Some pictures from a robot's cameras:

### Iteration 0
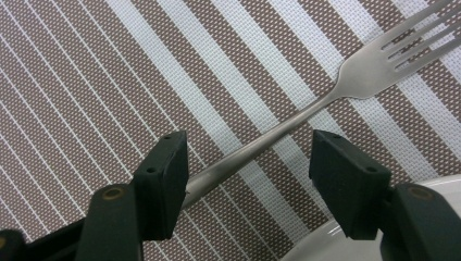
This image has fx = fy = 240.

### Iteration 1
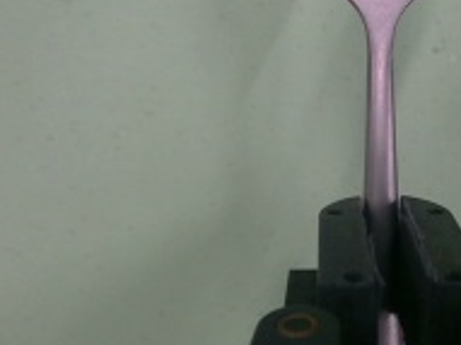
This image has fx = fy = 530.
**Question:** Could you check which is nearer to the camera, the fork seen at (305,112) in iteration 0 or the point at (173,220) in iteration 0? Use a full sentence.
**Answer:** Of the fork seen at (305,112) in iteration 0 and the point at (173,220) in iteration 0, the camera is closer to the point at (173,220) in iteration 0.

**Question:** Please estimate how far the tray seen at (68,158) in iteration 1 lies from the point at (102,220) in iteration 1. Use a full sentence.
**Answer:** The tray seen at (68,158) in iteration 1 and the point at (102,220) in iteration 1 sit about 0.017 metres from each other.

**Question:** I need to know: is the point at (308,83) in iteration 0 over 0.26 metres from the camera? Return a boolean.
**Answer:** false

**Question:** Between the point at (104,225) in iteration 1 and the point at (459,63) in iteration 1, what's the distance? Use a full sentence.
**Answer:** The vector from the point at (104,225) in iteration 1 to the point at (459,63) in iteration 1 has a length of 0.108 metres.

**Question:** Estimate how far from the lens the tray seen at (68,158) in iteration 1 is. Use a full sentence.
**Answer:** The image puts the tray seen at (68,158) in iteration 1 at a depth of 0.133 metres.

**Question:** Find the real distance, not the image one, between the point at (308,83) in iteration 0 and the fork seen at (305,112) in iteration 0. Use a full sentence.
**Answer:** The point at (308,83) in iteration 0 and the fork seen at (305,112) in iteration 0 sit about 0.017 metres from each other.

